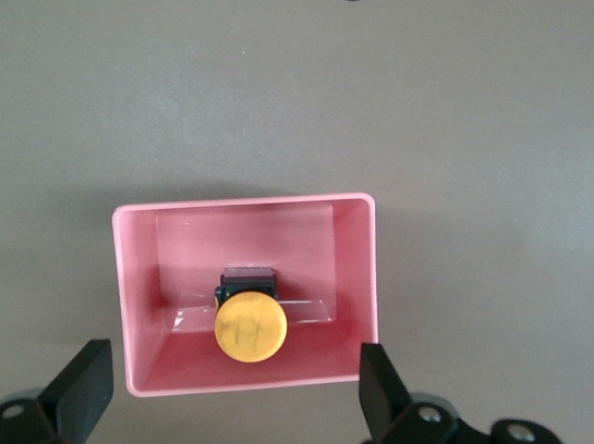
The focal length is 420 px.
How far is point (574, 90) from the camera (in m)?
0.312
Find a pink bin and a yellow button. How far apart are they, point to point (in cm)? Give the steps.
Pink bin: at (173, 247), depth ≈ 29.9 cm
Yellow button: at (251, 320), depth ≈ 22.2 cm
Difference across the image ≈ 6.5 cm
Depth difference = 29.9 - 22.2 = 7.7 cm
Distance = √(difference across the image² + depth difference²) = √(6.5² + 7.7²) = 10.1 cm
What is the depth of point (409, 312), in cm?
31.5
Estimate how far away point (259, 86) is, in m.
0.296
